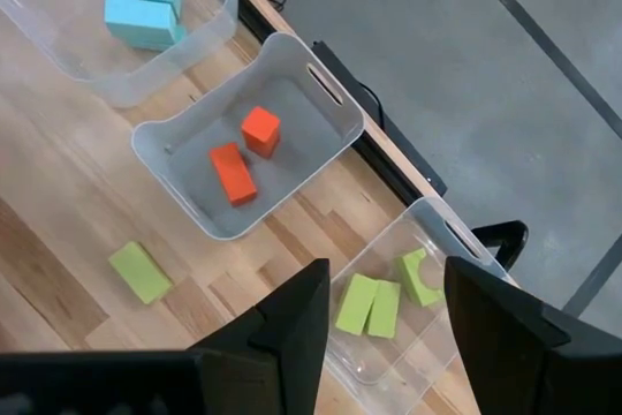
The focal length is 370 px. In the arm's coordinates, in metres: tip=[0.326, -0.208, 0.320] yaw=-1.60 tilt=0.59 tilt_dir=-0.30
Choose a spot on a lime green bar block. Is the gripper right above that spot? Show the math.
Lime green bar block: pixel (131, 261)
Going straight down, the gripper lands at: (315, 283)
Offset right in the image ≈ -0.193 m
Offset up in the image ≈ 0.021 m
Image right, in the arm's axes = (cos(yaw), sin(yaw)) = (cos(-1.60), sin(-1.60)) = (-0.029, -1.000)
Image up, in the arm's axes = (-sin(yaw), cos(yaw)) = (1.000, -0.029)
Move = offset right × image right + offset up × image up = -0.193 × (-0.029, -1.000) + 0.021 × (1.000, -0.029) = (0.027, 0.192) m
Target = tip + move = (0.326, -0.208) + (0.027, 0.192) = (0.353, -0.016) m
Distance to move = √(0.027² + 0.192²) = 0.194 m
Lined up (within 0.02 m)? 0.194 ≥ 0.02, so no
